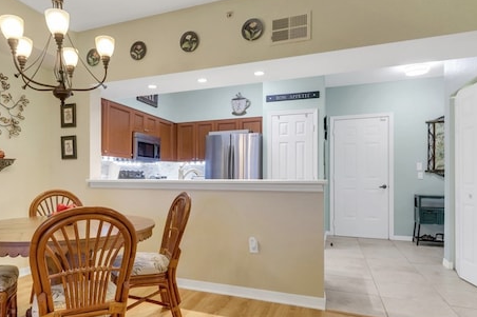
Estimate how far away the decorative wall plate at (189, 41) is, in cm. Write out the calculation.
Edge pixels: (190, 30), (190, 52)
True size ≈ 21.8 cm
Apparent size = 52 − 30 = 22 px
Focal length ≈ 320 px
Distance = focal length × true size ÷ apparent size = 320 × 21.8 ÷ 22 = 317.1 cm
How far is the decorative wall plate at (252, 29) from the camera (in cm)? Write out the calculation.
Edge pixels: (252, 18), (252, 41)
True size ≈ 21.4 cm
Apparent size = 41 − 18 = 23 px
Distance = focal length × true size ÷ apparent size = 320 × 21.4 ÷ 23 = 297.7 cm
